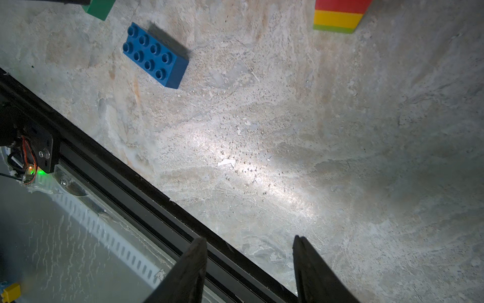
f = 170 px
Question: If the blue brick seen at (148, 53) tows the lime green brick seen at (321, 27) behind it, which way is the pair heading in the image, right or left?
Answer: left

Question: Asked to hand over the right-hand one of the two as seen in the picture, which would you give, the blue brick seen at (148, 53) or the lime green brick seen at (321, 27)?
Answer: the lime green brick

